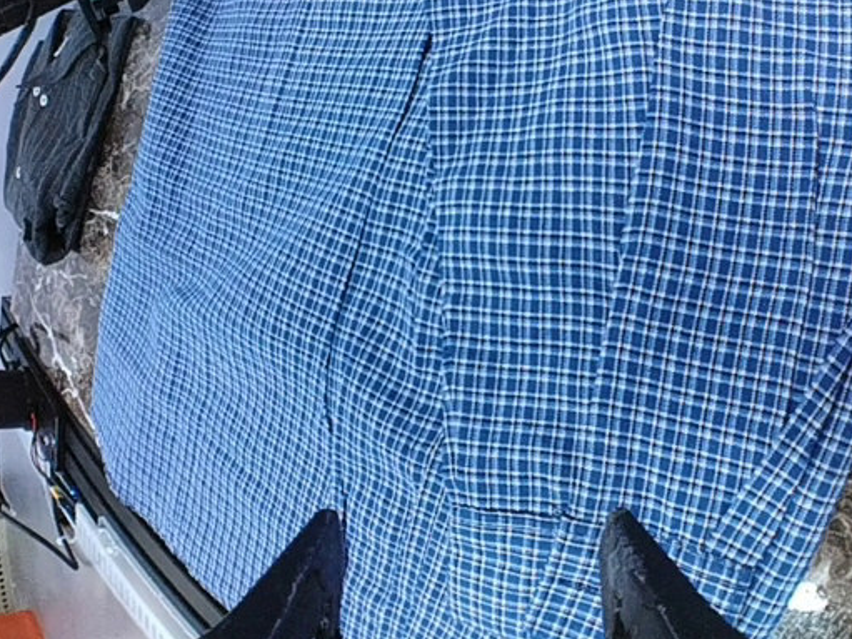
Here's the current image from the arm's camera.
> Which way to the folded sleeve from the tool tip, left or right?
My answer: right.
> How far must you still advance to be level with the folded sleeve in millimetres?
Roughly 79 mm.
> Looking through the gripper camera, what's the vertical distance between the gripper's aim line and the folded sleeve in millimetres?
31 mm up relative to the gripper axis.
